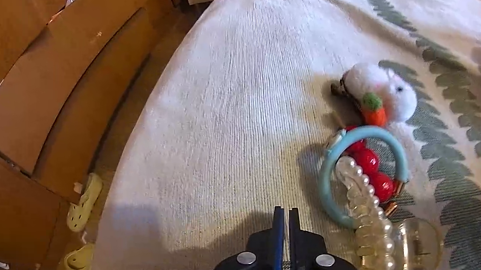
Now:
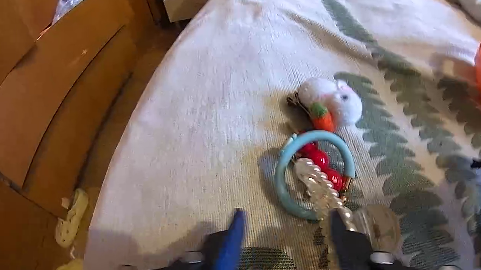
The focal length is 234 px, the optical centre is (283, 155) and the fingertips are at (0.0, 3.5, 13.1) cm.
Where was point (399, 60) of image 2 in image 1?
[445, 52]
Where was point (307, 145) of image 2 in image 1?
[357, 142]
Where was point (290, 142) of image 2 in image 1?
[340, 139]
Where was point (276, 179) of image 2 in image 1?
[321, 180]
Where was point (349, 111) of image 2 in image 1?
[404, 105]
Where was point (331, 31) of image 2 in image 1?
[371, 15]
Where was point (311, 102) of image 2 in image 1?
[362, 92]
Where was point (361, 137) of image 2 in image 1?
[411, 135]
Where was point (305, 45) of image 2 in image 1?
[344, 27]
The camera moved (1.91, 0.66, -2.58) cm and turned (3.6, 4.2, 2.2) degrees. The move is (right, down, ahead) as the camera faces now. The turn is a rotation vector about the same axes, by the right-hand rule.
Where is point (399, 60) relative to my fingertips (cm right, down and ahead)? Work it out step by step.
In image 1: (445, 52)
Lens distortion: too large to triangulate
Depth by eye ≈ 23.5 cm
Right of the camera ≈ 13.6 cm
Down from the camera ≈ -11.2 cm
Offset = (right, down, depth) - fingertips = (13.6, -11.2, 23.5) - (0.0, 3.5, 13.1) = (13.6, -14.7, 10.4) cm
Would the fingertips close on that exact spot? no
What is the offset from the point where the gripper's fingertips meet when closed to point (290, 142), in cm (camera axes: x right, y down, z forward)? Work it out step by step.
In image 1: (340, 139)
Lens distortion: small
With the camera's turn undone = (340, 139) rotated by (-3.6, -4.2, -2.2) degrees = (322, 152)
Disparity in x = 322 - 290 = 32 px
Pixels from centre = 322 - 283 = 39 px
Depth = (focal length * move right - pixels from centre * move ahead) / disparity = (234 * 1.91 - 39 * (-2.58)) / 32 = (446.94 - (-100.62)) / 32 = 547.56 / 32 = 17.1 cm
Right of the camera = (x - centre x) * depth / focal length = (290 - 283) * 17.1 / 234 = 0.5 cm
Down from the camera = (y - centre y) * depth / focal length = (142 - 155) * 17.1 / 234 = -1.0 cm
Offset = (right, down, depth) - fingertips = (0.5, -1.0, 17.1) - (0.0, 3.5, 13.1) = (0.5, -4.5, 4.0) cm
Would the fingertips close on that exact spot? no
